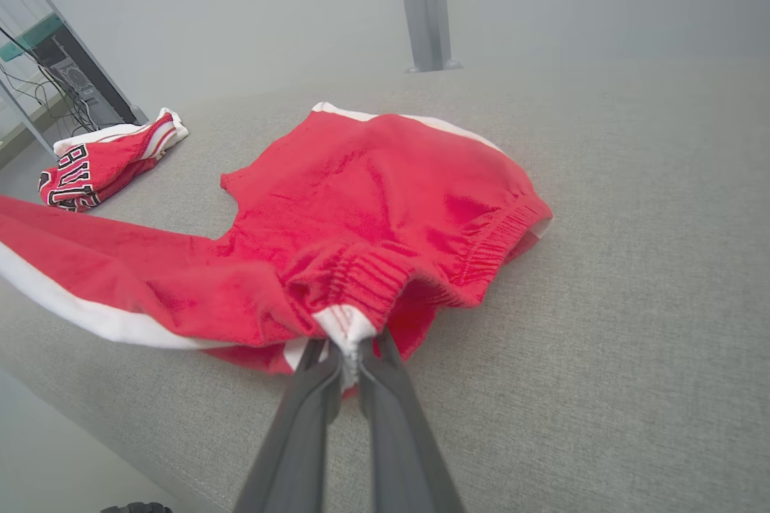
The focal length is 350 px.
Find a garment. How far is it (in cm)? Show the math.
Position in the image: (106, 155)
Edges: (39, 185), (175, 143)
Size in the image = √((175 - 39)² + (185 - 143)²) = 142 px
Actual size ≈ 17.7 cm
Distance from the camera = focal length · actual size / size in the image = 350 · 17.7 / 142 = 43.6 cm
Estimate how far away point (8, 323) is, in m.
0.365
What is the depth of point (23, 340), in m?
0.338
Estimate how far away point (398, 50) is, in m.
0.676
